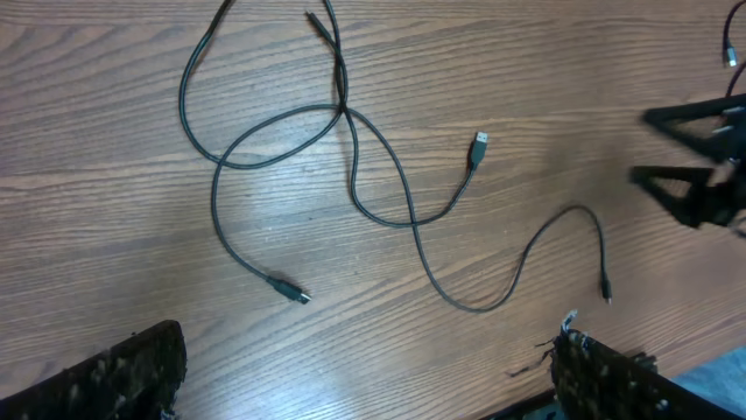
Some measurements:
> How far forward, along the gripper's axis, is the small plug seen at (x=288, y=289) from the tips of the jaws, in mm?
The small plug seen at (x=288, y=289) is 240 millimetres ahead.
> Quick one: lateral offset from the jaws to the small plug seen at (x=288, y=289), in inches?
3.4 inches left, roughly.
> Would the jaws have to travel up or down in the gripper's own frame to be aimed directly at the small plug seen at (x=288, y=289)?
In gripper coordinates, pointing straight at the small plug seen at (x=288, y=289) requires the gripper to move down.
